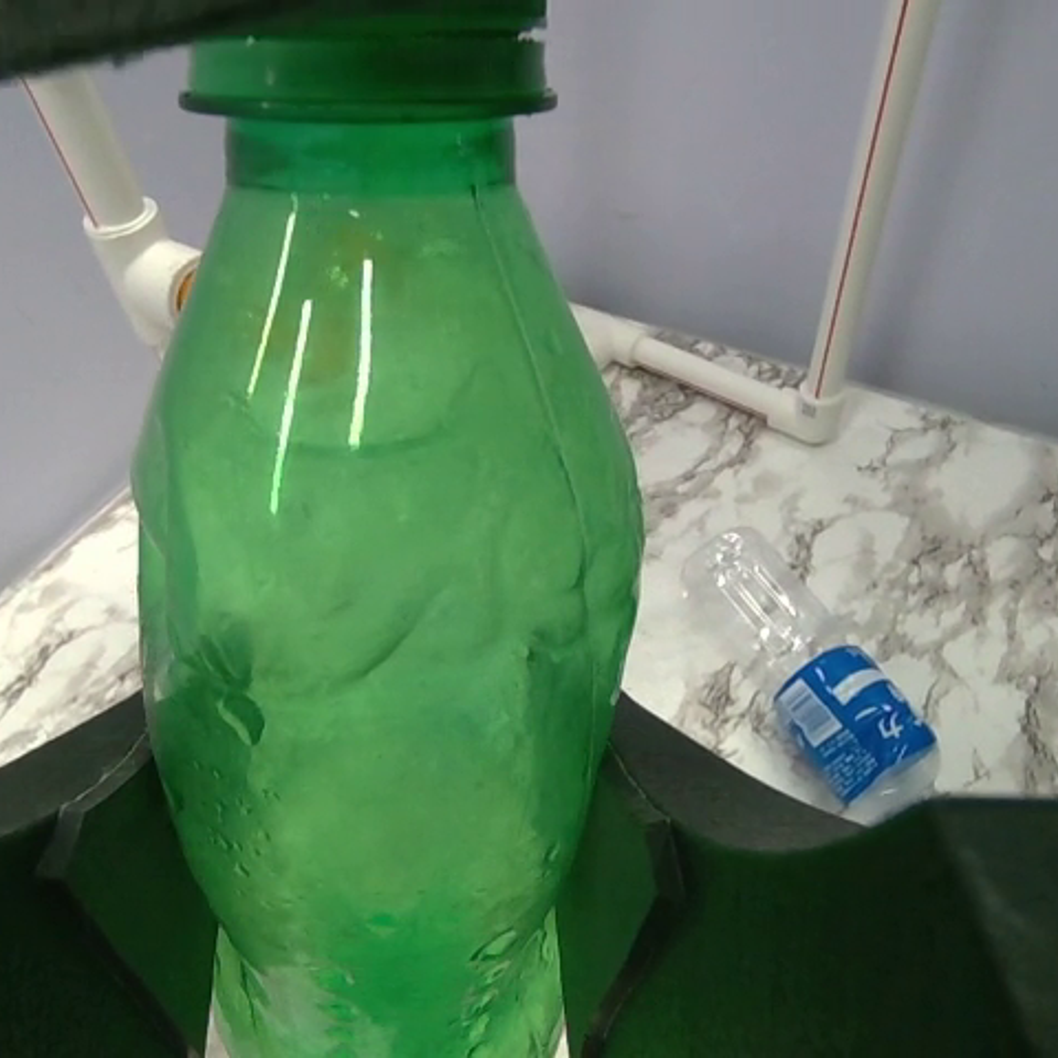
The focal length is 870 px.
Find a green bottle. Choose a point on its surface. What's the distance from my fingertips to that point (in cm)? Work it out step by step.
Where the fingertips would meet: at (393, 649), depth ≈ 14.9 cm
Green bottle: at (382, 552), depth ≈ 7.3 cm
Forward = object depth - fingertip depth = 7.3 - 14.9 = -7.6 cm
Right of the fingertips ≈ 0.3 cm
Down from the fingertips ≈ -1.8 cm
Total distance = sqrt(forward^2 + right^2 + down^2) = sqrt((-7.6)^2 + 0.3^2 + (-1.8)^2) = 7.8 cm
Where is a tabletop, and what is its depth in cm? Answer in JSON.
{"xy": [999, 574], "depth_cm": 57.6}
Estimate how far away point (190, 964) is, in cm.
10.3
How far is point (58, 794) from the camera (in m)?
0.08
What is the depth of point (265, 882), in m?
0.09
